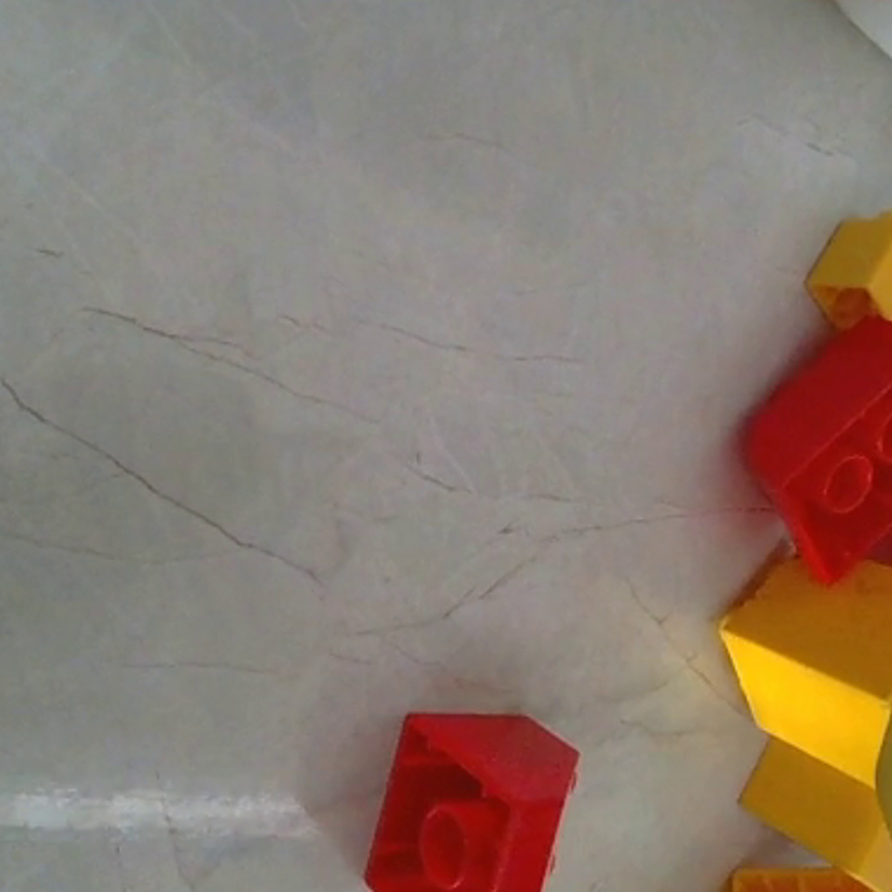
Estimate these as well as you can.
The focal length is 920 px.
- Please state the horizontal and vertical adjustment that aligns the gripper's axis with the red brick at <471, 829>.
- right: 0.9 cm, down: 5.3 cm
